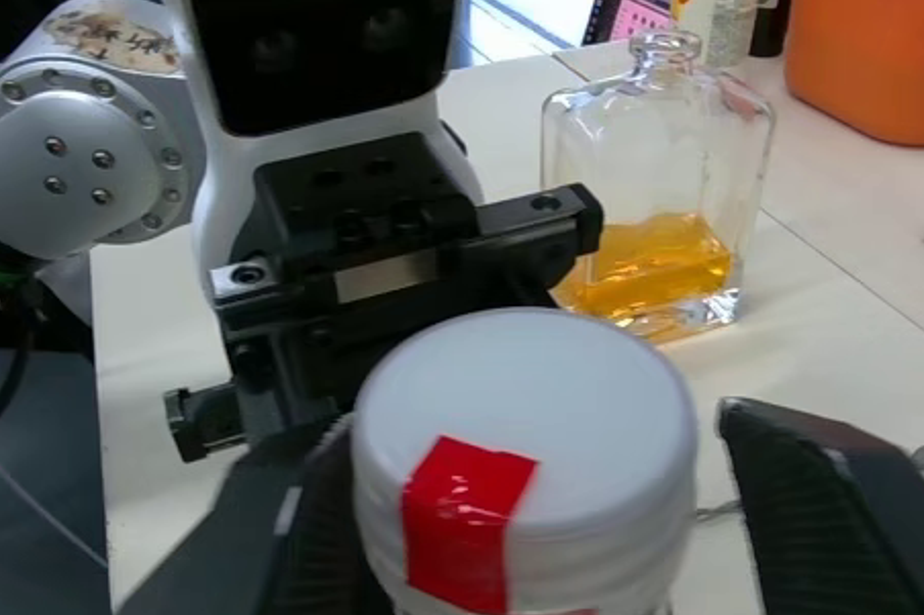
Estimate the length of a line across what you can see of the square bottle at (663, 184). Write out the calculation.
Actual size ≈ 9.9 cm
Endpoints: (540, 161), (759, 203)
Apparent size = √((759 − 540)² + (203 − 161)²) = 223 px
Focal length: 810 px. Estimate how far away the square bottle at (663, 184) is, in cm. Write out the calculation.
Depth = focal length × actual size / apparent size = 810 × 9.9 / 223 = 36.0 cm
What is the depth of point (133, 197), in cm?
22.5
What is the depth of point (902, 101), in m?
0.517
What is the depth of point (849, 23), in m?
0.524
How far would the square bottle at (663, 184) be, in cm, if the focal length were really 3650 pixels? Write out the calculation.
Depth = focal length × actual size / apparent size = 3650 × 9.9 / 223 = 162.0 cm
